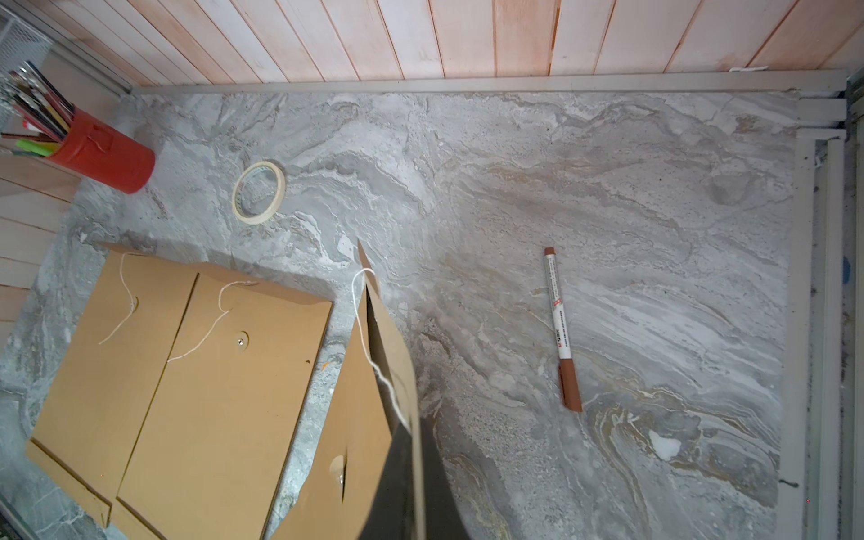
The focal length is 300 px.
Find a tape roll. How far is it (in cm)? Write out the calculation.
Location: (253, 220)
Endpoints: (242, 221), (274, 164)
Apparent size = sqrt((274 - 242)^2 + (221 - 164)^2) = 65 px
True size ≈ 9.4 cm
Depth = focal length * true size / apparent size = 300 * 9.4 / 65 = 43.4 cm
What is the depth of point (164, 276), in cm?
48.0
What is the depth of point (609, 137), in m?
0.318
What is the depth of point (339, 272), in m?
0.382
